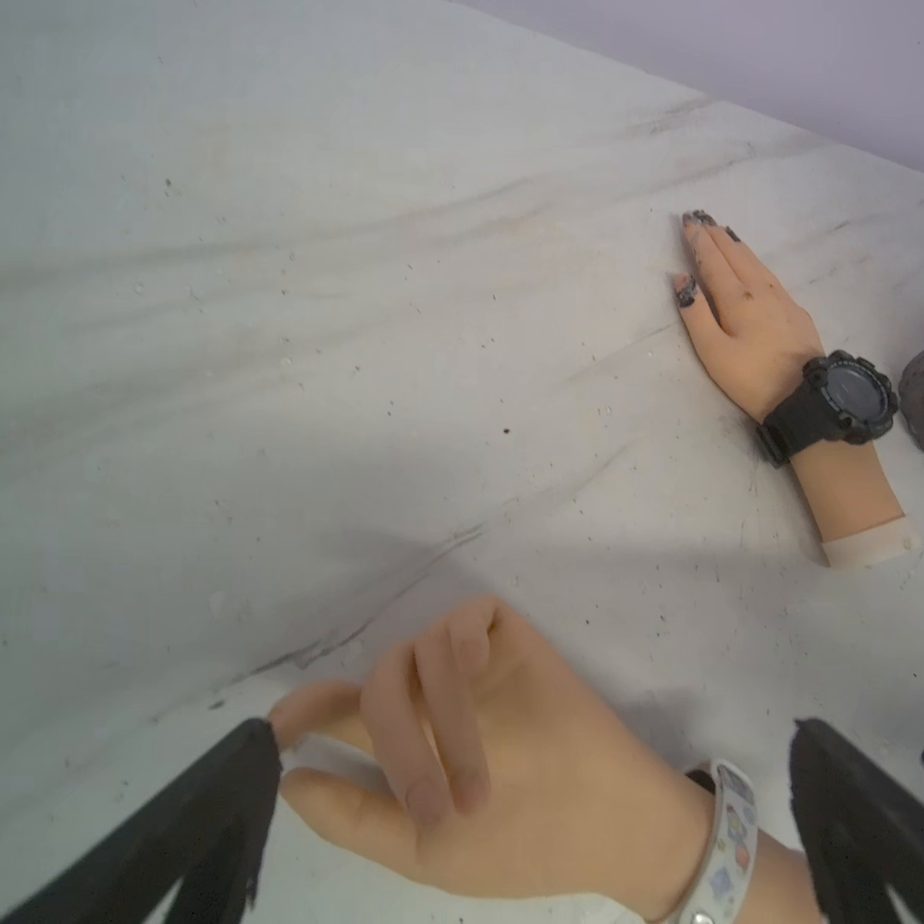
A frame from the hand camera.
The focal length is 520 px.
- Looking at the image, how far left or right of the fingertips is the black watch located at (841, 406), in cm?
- For the black watch located at (841, 406): 16.5 cm right.
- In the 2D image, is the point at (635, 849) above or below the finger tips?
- The point at (635, 849) appears below the finger tips in the 2D image.
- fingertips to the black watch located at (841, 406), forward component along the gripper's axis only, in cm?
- Still 20.3 cm.
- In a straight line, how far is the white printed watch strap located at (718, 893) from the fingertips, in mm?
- 142 mm, roughly.
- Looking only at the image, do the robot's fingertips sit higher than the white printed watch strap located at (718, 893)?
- Yes.
